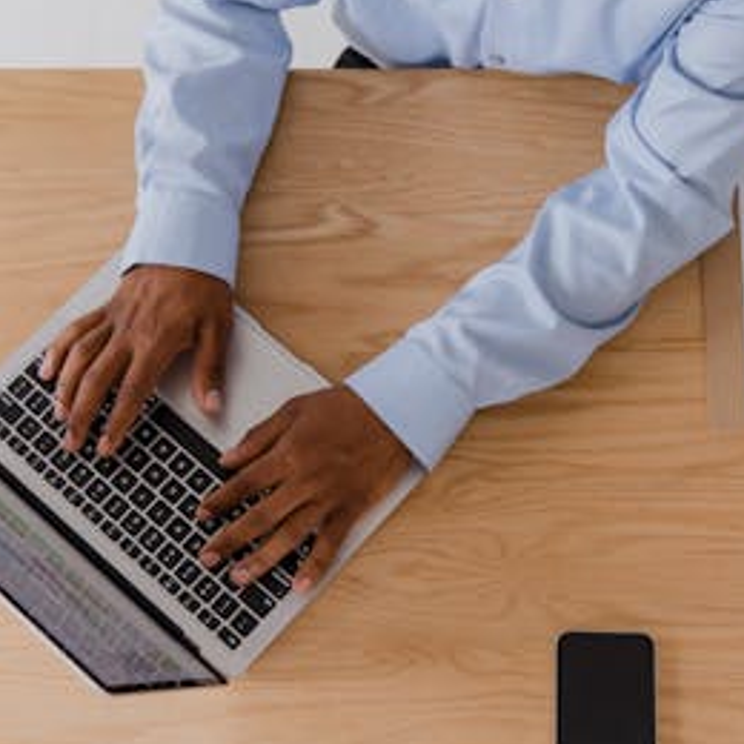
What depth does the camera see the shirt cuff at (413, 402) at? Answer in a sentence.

The estimated depth of the shirt cuff at (413, 402) from the camera is 1.33 meters.

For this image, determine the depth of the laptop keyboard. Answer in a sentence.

The camera is separated from the laptop keyboard by 1.32 meters.

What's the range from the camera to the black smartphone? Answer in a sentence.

The picture puts the black smartphone at a depth of 1.29 meters.

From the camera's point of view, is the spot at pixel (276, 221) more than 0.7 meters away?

Yes

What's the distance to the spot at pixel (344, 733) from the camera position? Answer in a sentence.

The spot at pixel (344, 733) has a depth from the camera of 1.29 meters.

